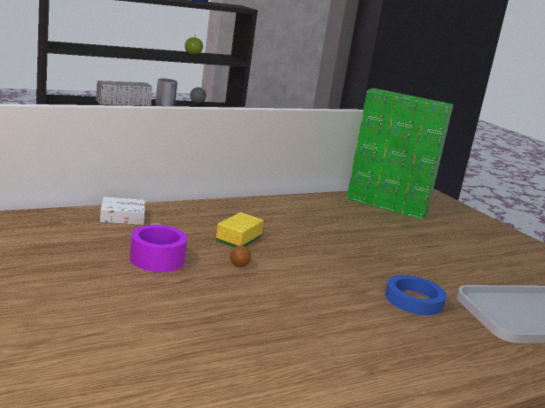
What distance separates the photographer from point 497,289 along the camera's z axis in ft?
4.217

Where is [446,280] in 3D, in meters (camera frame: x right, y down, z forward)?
(0.342, 0.150, 1.317)

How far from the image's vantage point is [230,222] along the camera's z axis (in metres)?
1.329

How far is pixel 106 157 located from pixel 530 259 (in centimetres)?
97.2

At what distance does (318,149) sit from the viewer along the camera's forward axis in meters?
1.760

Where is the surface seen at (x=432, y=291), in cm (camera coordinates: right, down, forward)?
(29.2, 16.1, 122.6)

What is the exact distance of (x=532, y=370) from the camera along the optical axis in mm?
1047

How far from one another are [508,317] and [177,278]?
593mm

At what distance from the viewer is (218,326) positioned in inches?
40.41

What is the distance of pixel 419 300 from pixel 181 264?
1.401 feet

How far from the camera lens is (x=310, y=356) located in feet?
3.239

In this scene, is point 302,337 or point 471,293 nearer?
point 302,337

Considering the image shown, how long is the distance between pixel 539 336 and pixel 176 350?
611mm

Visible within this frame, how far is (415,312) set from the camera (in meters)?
1.163

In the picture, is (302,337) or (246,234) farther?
(246,234)

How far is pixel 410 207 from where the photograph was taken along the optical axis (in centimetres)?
163.3
